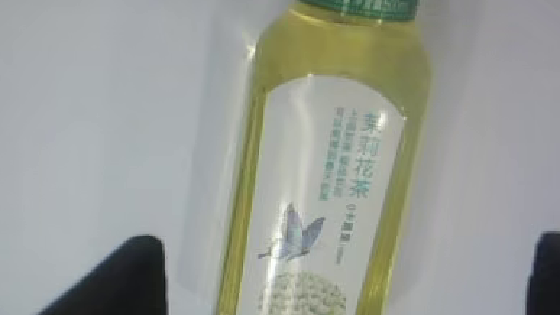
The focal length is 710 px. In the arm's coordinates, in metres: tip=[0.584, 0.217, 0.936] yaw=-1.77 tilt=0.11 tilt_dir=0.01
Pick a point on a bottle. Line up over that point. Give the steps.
Bottle: at (342, 68)
Going straight down, the gripper lands at: (351, 116)
Gap right in the image: about -0.003 m
Gap up in the image: about 0.014 m
Image right, in the arm's axes = (cos(yaw), sin(yaw)) = (cos(-1.77), sin(-1.77)) = (-0.198, -0.980)
Image up, in the arm's axes = (-sin(yaw), cos(yaw)) = (0.980, -0.198)
Move = gap right * image right + gap up * image up = -0.003 * (-0.198, -0.980) + 0.014 * (0.980, -0.198) = (0.014, 0.000) m
New position = tip + move = (0.584, 0.217) + (0.014, 0.000) = (0.598, 0.217) m
Length of the move = sqrt(0.014^2 + 0.000^2) = 0.014 m
Lined up already (within 0.02 m)? 0.014 < 0.02, so yes
